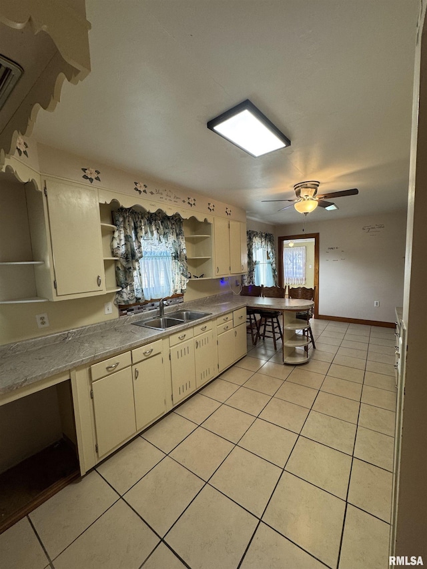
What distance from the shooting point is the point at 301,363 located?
10.8ft

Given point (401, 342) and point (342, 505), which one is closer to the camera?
point (401, 342)

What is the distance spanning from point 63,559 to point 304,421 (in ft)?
6.30

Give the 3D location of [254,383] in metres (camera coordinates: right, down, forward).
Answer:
(0.52, 1.24, 2.83)

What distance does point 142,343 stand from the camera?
1.99 metres

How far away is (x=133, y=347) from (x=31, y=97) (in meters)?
1.65

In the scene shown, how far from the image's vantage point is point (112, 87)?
1156mm

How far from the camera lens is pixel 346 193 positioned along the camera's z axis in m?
2.39

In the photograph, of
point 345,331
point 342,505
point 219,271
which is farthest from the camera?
point 345,331

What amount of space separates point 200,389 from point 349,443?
1.55 metres

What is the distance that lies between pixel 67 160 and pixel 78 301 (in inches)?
47.3

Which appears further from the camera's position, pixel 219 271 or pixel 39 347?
pixel 219 271

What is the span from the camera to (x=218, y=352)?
115 inches

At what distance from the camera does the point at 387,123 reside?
1535mm

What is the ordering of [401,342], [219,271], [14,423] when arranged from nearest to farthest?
[401,342], [14,423], [219,271]

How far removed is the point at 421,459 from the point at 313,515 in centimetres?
129

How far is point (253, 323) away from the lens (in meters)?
4.92

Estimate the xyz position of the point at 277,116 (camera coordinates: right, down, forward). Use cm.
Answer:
(41, -107, 143)

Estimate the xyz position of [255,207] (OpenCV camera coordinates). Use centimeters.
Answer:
(74, -135, 395)

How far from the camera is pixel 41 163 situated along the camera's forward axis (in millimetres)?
1667

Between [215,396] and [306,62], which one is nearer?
[306,62]

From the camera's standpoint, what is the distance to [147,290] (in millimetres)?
2775

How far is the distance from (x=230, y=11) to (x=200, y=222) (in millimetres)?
2579
